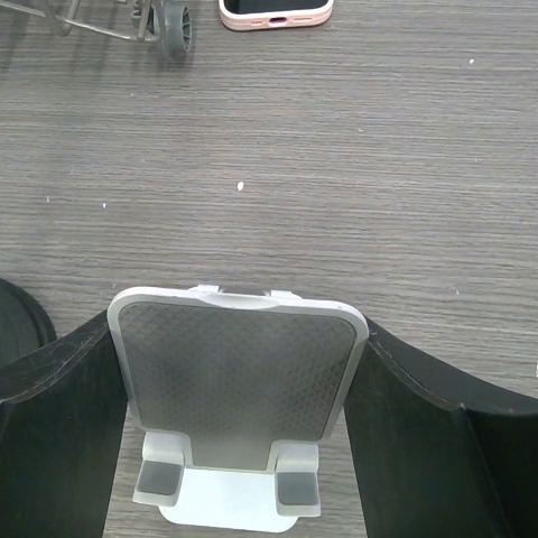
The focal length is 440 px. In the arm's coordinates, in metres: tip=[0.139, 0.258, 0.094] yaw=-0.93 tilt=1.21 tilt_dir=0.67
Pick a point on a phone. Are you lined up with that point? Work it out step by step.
Phone: at (270, 17)
Spot straight below the gripper: (235, 321)
Error right in the picture ≈ 0.015 m
Error up in the picture ≈ 0.214 m
Picture right, in the arm's axes = (cos(yaw), sin(yaw)) = (cos(-0.93), sin(-0.93)) = (0.598, -0.802)
Picture up, in the arm's axes = (-sin(yaw), cos(yaw)) = (0.802, 0.598)
Move = error right * picture right + error up * picture up = 0.015 * (0.598, -0.802) + 0.214 * (0.802, 0.598) = (0.181, 0.116) m
Goal = tip + move = (0.139, 0.258) + (0.181, 0.116) = (0.320, 0.374) m
Distance to move = sqrt(0.181^2 + 0.116^2) = 0.215 m
Lined up (within 0.02 m)? 0.215 >= 0.02, so no
